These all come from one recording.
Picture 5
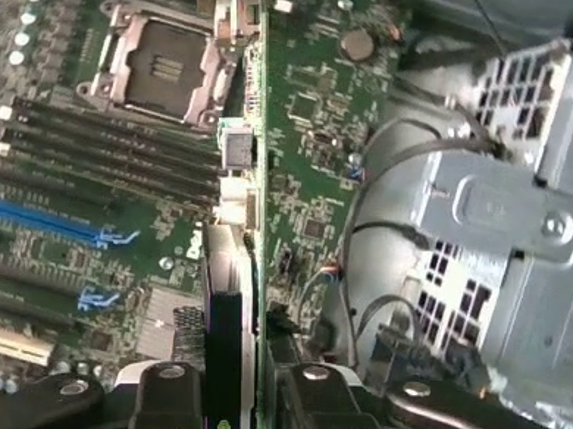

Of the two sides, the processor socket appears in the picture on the left.
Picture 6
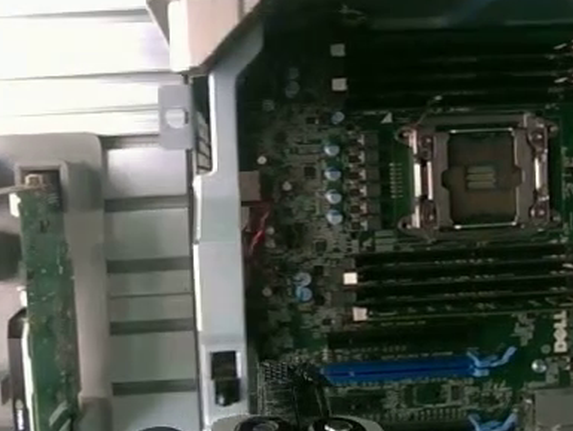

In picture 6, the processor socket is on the right.
